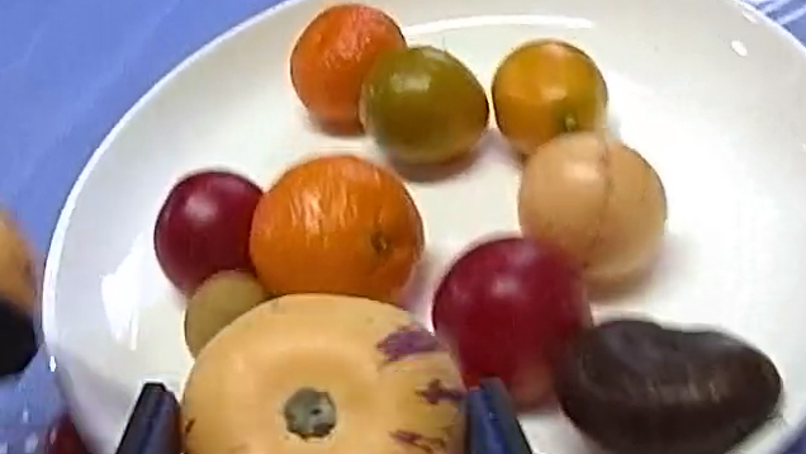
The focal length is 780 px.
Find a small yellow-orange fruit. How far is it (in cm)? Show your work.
Pixel: (548, 93)
Endpoints: (494, 110), (601, 74)
Size in the image = √((601 - 494)² + (110 - 74)²) = 113 px
True size ≈ 3.6 cm
Depth = focal length × true size / size in the image = 780 × 3.6 / 113 = 24.8 cm
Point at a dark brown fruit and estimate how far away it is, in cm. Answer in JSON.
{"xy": [667, 384], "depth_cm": 14.4}
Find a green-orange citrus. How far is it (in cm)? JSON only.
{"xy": [425, 103], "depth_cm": 24.5}
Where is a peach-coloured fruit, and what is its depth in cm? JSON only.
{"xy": [589, 208], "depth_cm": 18.9}
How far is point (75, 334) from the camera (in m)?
0.218
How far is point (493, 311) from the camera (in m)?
0.175
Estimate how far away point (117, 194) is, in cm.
27.1
